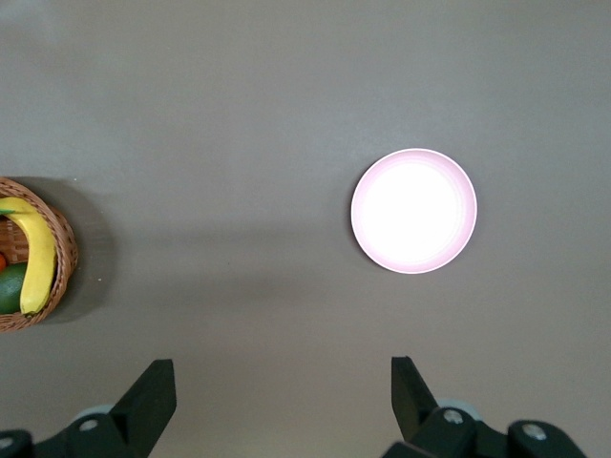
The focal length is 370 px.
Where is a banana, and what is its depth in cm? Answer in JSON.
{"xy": [37, 259], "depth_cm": 54.4}
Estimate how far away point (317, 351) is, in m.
0.63
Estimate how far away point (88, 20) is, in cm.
57.2
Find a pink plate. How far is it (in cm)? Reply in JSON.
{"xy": [412, 211], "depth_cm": 59.2}
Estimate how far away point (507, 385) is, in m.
0.64
